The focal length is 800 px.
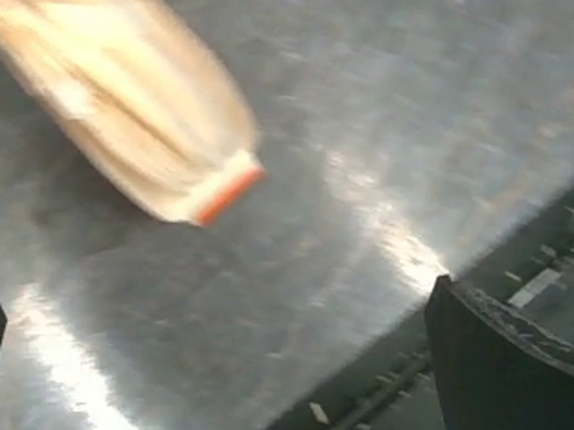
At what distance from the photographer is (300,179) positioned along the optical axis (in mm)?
438

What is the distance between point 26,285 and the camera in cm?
40.6

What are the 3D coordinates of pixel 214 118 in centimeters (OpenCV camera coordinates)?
(-3.4, -4.4, 36.3)

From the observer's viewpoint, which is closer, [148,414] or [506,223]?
[148,414]

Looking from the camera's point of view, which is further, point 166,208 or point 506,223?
point 506,223

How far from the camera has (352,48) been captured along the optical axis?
0.45 m

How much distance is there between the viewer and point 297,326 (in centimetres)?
43.4

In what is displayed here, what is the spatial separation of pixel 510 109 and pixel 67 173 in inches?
9.89

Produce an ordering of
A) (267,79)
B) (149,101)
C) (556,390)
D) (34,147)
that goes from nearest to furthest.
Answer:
1. (556,390)
2. (149,101)
3. (34,147)
4. (267,79)

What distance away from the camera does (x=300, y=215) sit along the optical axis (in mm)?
437

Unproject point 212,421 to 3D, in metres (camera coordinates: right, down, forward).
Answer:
(-0.040, 0.110, 0.424)

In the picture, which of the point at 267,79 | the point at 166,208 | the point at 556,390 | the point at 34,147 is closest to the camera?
the point at 556,390

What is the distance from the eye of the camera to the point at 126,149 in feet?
1.13

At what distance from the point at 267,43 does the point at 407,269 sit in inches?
5.78

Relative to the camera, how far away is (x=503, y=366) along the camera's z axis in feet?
0.37

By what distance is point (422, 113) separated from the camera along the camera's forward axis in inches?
17.82

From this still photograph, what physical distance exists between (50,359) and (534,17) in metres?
0.33

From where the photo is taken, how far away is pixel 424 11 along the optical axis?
0.46 meters

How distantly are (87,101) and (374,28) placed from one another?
0.19 metres

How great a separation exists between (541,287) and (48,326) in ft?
0.90

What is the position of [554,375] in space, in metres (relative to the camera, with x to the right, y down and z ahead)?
(0.032, 0.019, 0.099)

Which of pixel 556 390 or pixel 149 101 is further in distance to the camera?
pixel 149 101

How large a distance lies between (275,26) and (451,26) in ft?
0.34
